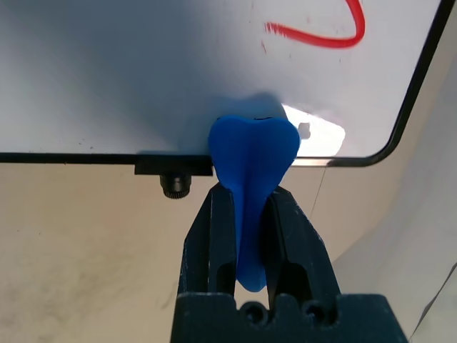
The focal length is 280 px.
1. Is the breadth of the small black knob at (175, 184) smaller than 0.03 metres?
yes
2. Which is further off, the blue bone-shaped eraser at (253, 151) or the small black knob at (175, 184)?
the small black knob
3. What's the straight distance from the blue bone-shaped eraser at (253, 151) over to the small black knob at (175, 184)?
approx. 4.5 centimetres
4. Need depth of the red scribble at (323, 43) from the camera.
approx. 10.9 centimetres
